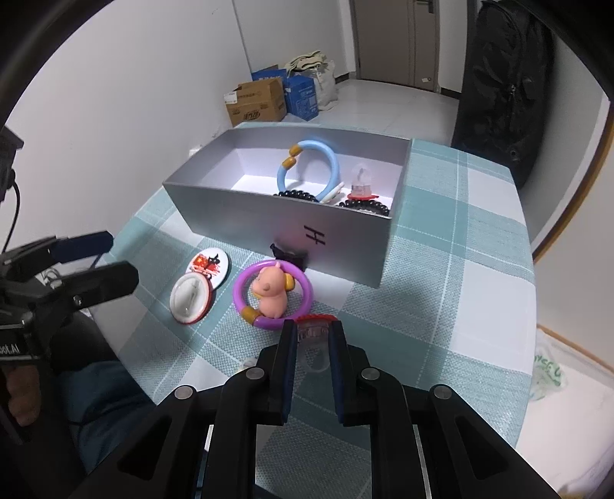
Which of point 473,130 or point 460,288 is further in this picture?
point 473,130

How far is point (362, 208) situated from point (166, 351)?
0.627 feet

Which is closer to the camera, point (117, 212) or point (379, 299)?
point (379, 299)

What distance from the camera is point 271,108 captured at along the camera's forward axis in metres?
0.932

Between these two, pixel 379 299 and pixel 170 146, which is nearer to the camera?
pixel 379 299

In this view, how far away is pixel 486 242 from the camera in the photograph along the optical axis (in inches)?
6.32

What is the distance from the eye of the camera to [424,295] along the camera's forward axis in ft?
0.476

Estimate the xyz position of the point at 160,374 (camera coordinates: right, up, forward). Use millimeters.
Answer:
(-111, -78, 131)

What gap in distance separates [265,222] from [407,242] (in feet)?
0.348

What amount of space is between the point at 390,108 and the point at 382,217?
1722 millimetres

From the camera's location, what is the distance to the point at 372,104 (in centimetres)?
138.2

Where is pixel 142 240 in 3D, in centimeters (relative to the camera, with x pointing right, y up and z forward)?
(-19.3, 2.9, 21.6)

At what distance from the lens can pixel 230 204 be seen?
0.144 metres

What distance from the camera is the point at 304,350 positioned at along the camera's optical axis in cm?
13.2

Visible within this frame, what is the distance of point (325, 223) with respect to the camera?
12.3 centimetres

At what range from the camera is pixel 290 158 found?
0.189m

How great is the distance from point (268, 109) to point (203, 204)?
1.061 m

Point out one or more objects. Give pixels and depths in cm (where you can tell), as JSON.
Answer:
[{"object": "grey open box", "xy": [269, 219], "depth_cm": 14.0}, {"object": "purple ring", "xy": [307, 293]}, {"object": "tabletop", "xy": [441, 307], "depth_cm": 13.8}, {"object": "little pink pig", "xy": [271, 294], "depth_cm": 14.3}]
